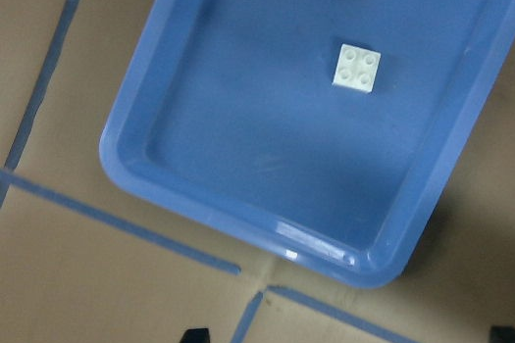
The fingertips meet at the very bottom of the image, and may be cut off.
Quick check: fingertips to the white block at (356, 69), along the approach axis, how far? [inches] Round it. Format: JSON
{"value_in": 9}

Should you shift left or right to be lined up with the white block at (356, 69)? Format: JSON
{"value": "right"}

